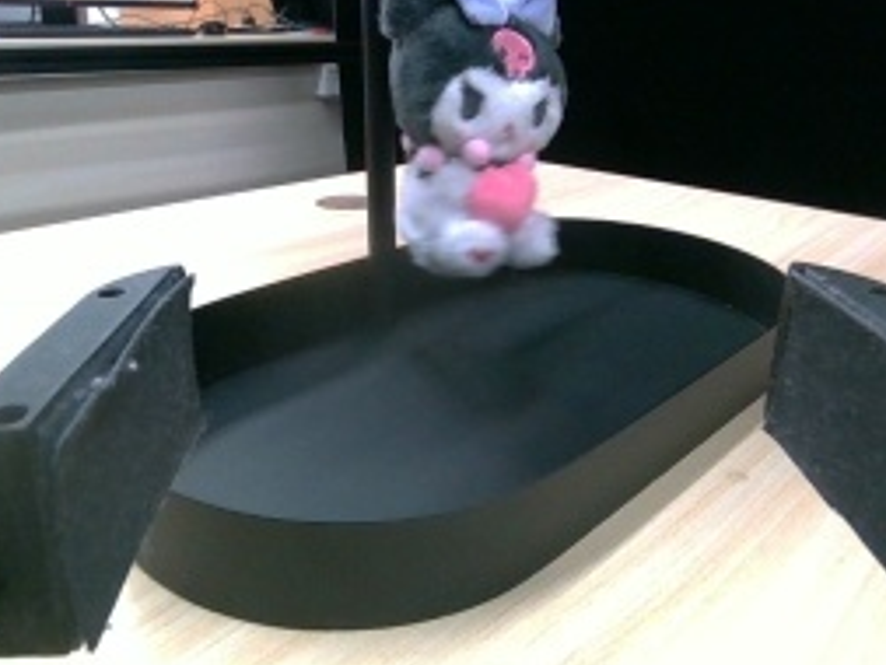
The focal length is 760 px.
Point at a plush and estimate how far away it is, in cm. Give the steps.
Position in the image: (467, 29)
Edge pixels: (389, 93), (563, 78)
Span in pixels = sqrt((563 - 389)^2 + (93 - 78)^2) = 175 px
True span: about 6.6 cm
Distance from the camera = focal length * true span / span in pixels = 760 * 6.6 / 175 = 28.7 cm
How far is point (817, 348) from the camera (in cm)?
9.0
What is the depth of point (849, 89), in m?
0.792
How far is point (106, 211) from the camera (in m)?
1.438
